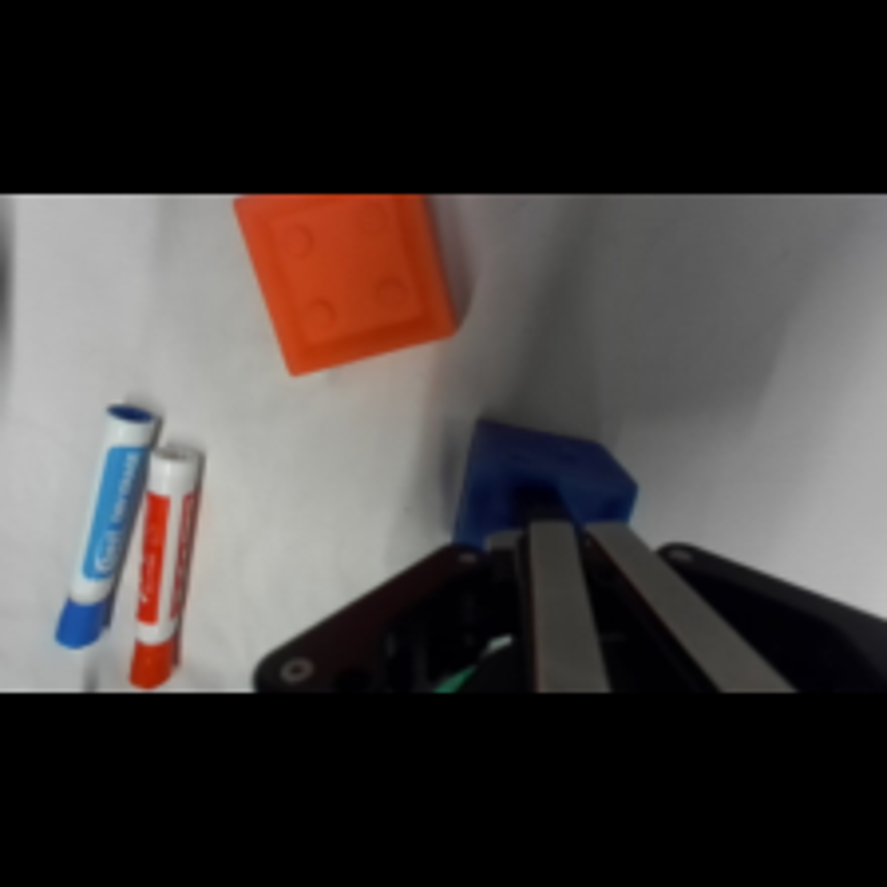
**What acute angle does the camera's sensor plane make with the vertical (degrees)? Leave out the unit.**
76

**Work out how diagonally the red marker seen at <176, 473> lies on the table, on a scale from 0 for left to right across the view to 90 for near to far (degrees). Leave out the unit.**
76

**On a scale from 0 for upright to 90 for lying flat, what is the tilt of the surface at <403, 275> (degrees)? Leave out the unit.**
87

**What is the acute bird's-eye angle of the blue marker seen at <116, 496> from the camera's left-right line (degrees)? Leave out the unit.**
68

